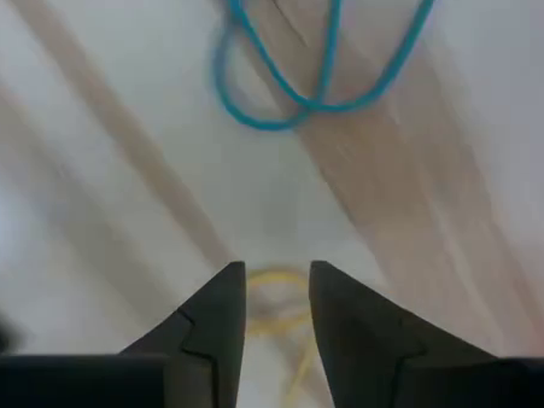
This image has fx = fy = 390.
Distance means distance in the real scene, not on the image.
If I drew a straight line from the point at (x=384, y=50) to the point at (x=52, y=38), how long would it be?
About 85 millimeters.
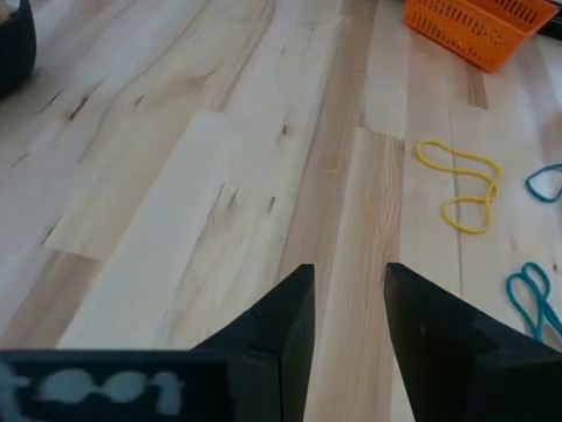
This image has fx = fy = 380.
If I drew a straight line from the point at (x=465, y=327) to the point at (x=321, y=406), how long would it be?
About 153 millimeters.
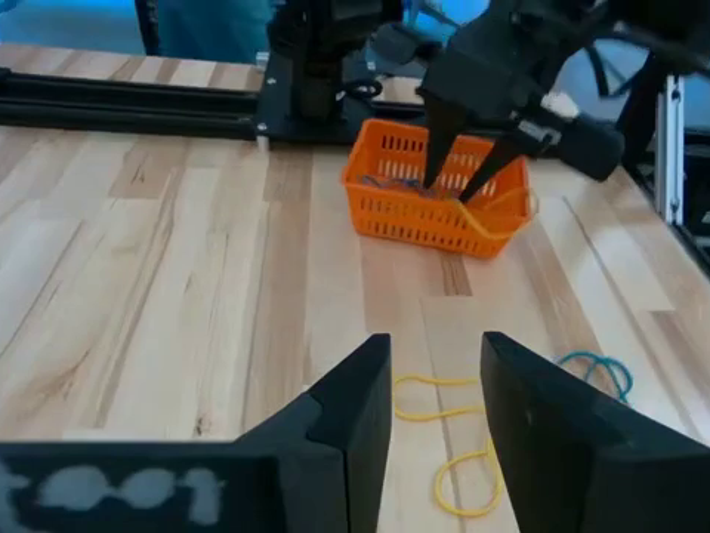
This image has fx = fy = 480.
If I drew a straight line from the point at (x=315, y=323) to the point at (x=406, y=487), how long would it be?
About 130 millimeters.
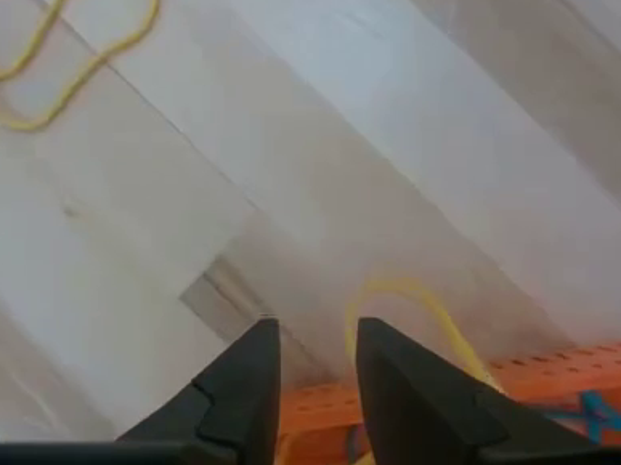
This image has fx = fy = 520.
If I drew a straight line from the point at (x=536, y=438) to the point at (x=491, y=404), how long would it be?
About 9 millimeters.
